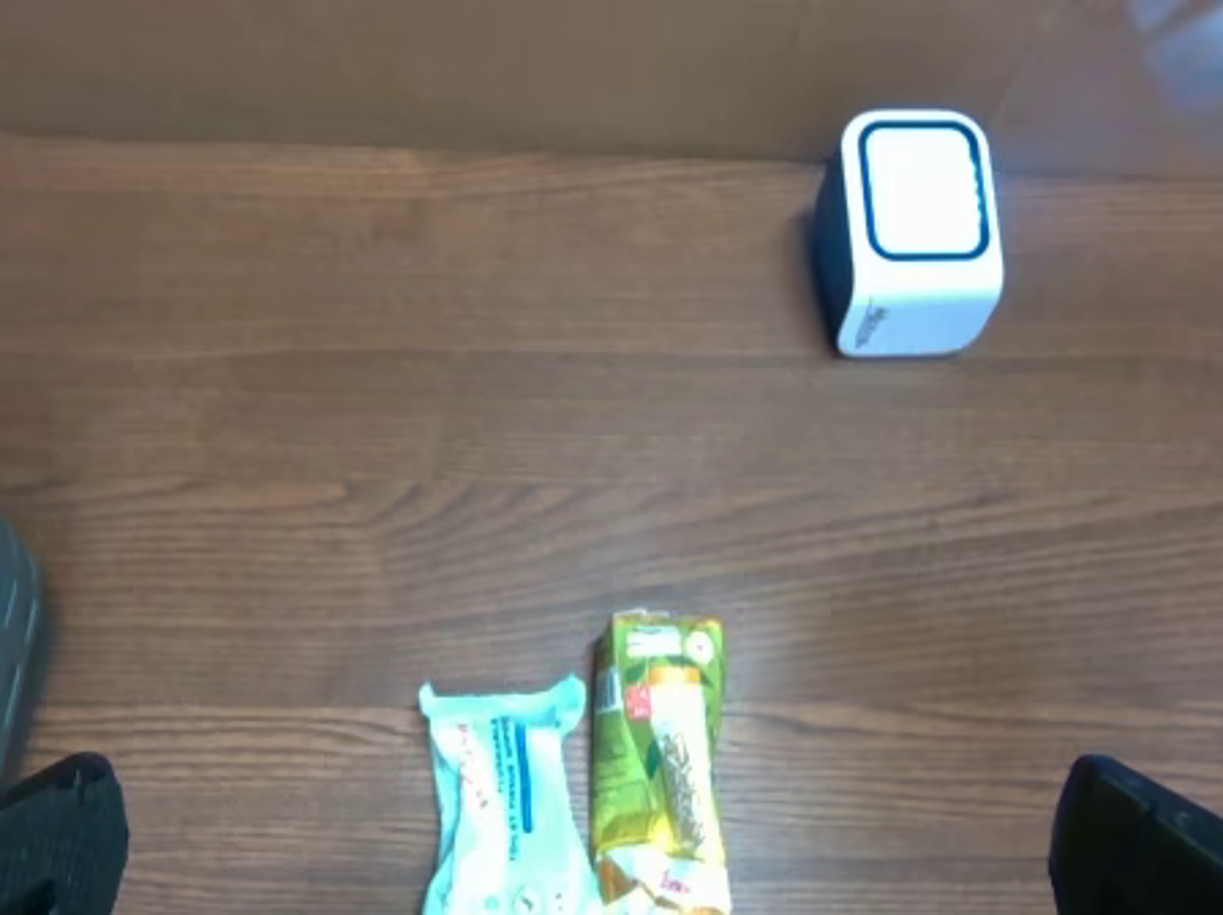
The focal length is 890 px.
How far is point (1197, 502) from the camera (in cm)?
50.7
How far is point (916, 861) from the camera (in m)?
0.41
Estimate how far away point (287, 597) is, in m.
0.45
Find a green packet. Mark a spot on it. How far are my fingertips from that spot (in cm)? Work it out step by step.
Where the fingertips would meet: pixel (564, 805), depth ≈ 9.5 cm
Green packet: pixel (663, 652), depth ≈ 39.9 cm
Forward = object depth − fingertip depth = 39.9 − 9.5 = 30.4 cm
Right of the fingertips ≈ 4.1 cm
Down from the fingertips ≈ 3.8 cm
Straight-line distance = √(forward² + right² + down²) = √(30.4² + 4.1² + 3.8²) = 30.9 cm
